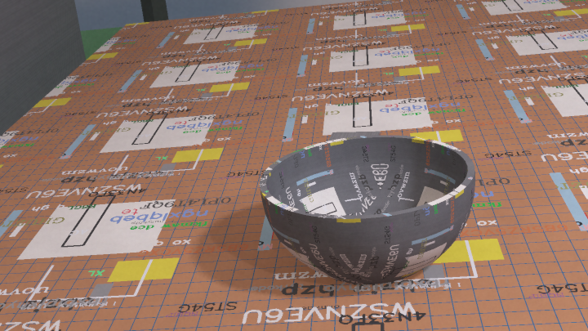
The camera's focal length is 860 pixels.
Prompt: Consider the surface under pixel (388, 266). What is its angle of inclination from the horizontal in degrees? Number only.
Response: 58

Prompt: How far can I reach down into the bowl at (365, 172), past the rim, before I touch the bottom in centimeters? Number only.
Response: 6.1

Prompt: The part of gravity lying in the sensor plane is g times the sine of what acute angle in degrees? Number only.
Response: 69

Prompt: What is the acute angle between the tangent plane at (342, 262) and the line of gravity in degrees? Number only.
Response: 25

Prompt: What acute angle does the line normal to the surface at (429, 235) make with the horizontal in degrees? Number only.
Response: 13

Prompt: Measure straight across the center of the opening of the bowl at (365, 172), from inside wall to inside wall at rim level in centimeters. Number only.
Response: 13.7

